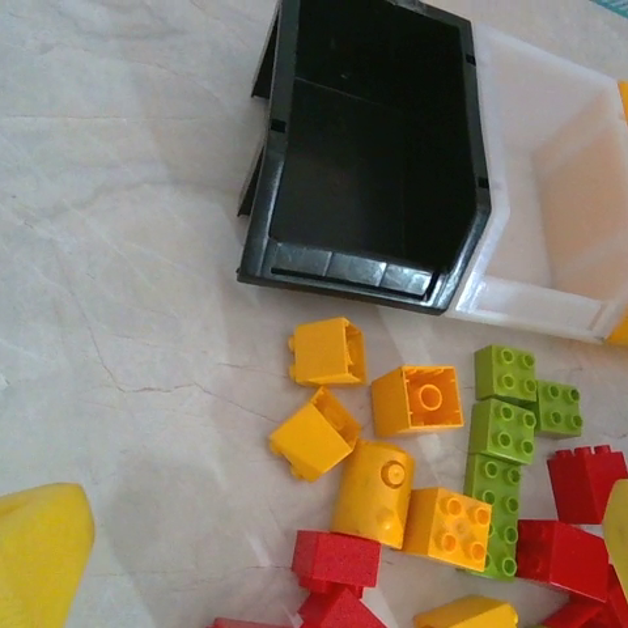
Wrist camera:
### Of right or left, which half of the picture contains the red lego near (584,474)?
right

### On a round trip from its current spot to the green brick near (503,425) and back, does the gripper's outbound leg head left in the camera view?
no

